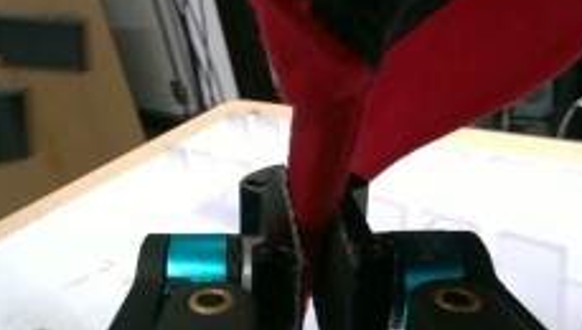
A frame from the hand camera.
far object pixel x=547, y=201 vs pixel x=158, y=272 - Pixel x=547, y=201
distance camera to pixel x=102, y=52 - 189.0 centimetres
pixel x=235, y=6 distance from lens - 131.1 centimetres
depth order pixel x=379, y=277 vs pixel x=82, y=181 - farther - Pixel x=82, y=181
